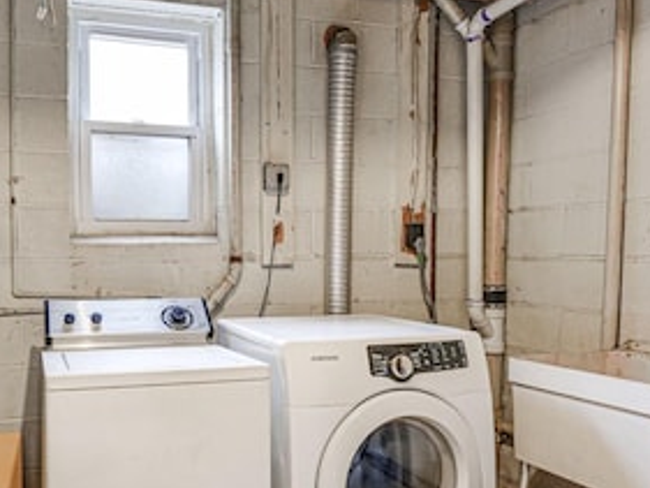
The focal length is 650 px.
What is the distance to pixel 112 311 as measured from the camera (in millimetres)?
2231

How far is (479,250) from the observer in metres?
2.95

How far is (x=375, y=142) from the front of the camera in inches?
113

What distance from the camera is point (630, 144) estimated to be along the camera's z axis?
2.52 metres

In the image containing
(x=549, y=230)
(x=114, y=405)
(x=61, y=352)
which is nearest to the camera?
(x=114, y=405)

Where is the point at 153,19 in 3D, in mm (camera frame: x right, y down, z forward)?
(-700, -898, 2563)

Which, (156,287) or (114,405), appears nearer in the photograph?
(114,405)

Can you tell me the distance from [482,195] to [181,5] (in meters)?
1.49

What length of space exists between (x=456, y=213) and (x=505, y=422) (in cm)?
93

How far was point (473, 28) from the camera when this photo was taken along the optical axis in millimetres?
2899

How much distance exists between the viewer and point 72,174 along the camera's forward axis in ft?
7.76

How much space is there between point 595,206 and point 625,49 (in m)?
0.55

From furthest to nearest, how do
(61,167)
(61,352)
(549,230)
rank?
(549,230) > (61,167) > (61,352)

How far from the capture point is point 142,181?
8.39 feet

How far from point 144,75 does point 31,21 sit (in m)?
0.49

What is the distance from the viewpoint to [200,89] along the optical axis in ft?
8.73

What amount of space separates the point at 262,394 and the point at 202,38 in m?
1.61

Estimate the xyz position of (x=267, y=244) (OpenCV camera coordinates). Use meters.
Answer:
(-0.25, 0.01, 2.66)

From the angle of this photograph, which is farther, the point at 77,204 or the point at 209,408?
the point at 77,204

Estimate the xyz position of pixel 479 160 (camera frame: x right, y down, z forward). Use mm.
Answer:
(625, -345, 2965)

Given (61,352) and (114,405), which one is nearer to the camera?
(114,405)

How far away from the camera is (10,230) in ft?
7.26

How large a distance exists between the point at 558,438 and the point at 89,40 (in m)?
2.17
